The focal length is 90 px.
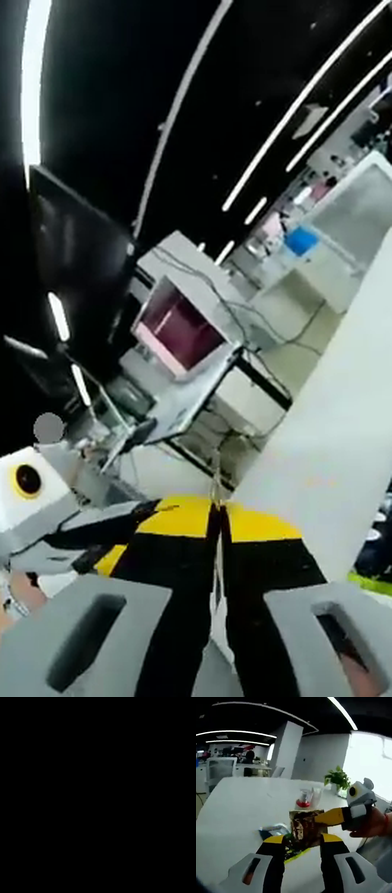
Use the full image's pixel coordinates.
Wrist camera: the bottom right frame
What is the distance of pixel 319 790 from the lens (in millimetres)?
277

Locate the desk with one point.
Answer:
[239,807]

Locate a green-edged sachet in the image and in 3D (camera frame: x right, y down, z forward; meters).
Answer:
[294, 854], at (-0.001, 0.174, 0.211)

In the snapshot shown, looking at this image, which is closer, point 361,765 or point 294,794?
point 294,794

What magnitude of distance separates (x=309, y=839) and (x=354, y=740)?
2999 mm

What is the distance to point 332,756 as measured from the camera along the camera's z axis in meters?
2.439

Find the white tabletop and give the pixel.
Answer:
(239,815)

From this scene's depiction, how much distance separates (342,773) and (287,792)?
818mm

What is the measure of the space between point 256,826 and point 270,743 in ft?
17.707

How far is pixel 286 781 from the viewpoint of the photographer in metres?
1.118

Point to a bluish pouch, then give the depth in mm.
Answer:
[272, 830], 287 mm

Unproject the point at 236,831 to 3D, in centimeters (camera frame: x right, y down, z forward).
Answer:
(-20.1, 12.4, 23.1)

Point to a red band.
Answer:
(303, 804)

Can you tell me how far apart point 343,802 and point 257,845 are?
81.6 centimetres

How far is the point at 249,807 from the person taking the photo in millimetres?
389

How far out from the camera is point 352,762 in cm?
196.6

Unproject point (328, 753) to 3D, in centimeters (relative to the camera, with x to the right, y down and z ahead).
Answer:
(114.5, -140.6, 254.2)

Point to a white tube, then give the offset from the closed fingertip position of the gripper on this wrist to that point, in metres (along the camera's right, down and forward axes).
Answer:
[316,797], offset (0.063, -0.043, 0.152)

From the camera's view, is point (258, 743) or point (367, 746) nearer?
point (367, 746)

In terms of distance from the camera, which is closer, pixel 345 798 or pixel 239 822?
pixel 239 822

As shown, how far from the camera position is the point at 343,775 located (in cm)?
102.0

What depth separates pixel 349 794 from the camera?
190 millimetres

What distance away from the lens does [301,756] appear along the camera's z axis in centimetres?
352.9
